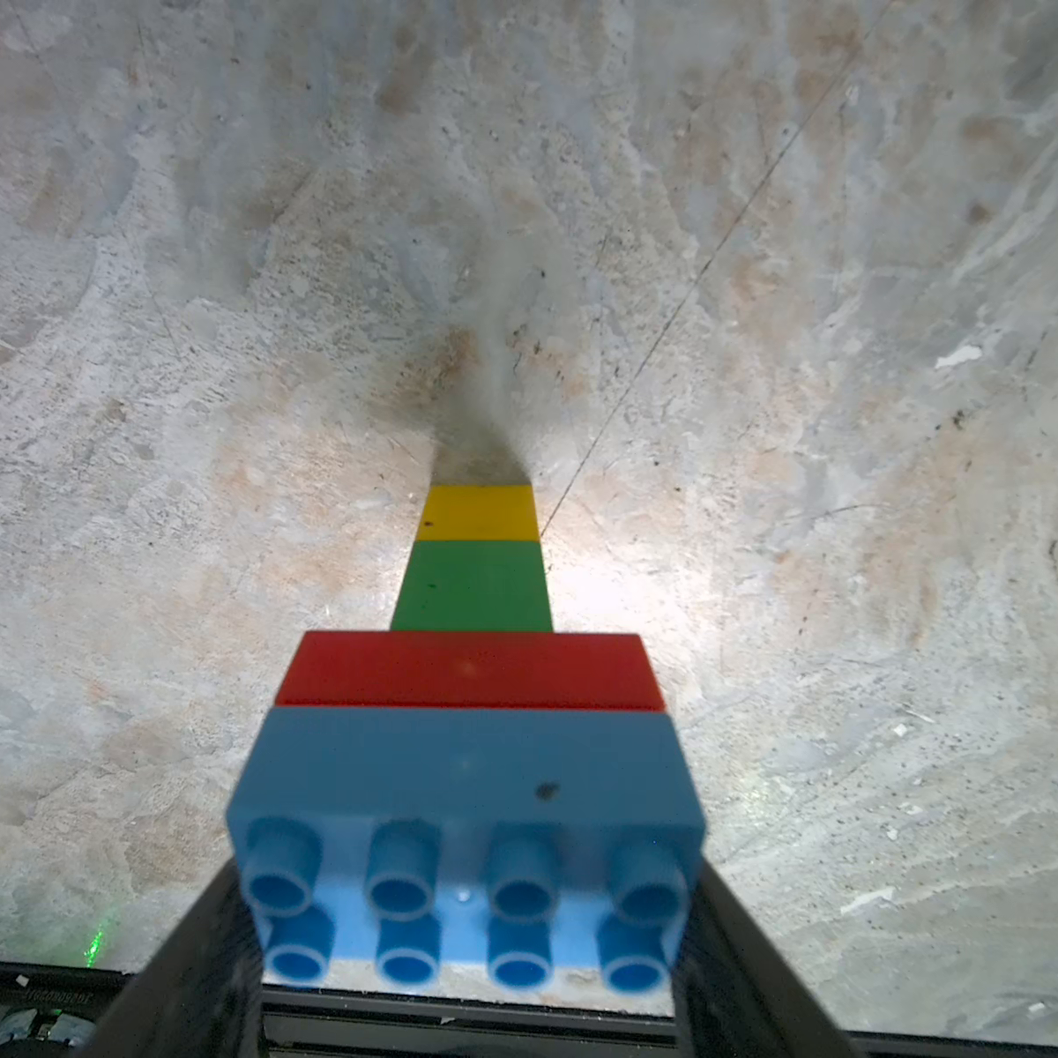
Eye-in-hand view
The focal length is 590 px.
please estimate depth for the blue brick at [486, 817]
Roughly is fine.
The blue brick at [486, 817] has a depth from the camera of 8 centimetres.
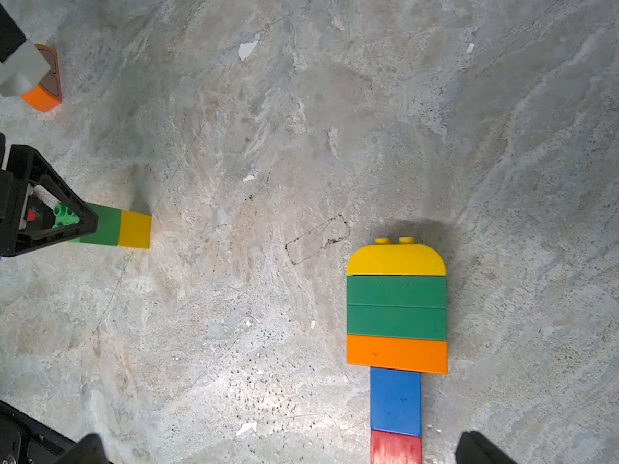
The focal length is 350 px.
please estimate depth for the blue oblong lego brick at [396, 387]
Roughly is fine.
The blue oblong lego brick at [396, 387] has a depth from the camera of 23 centimetres.
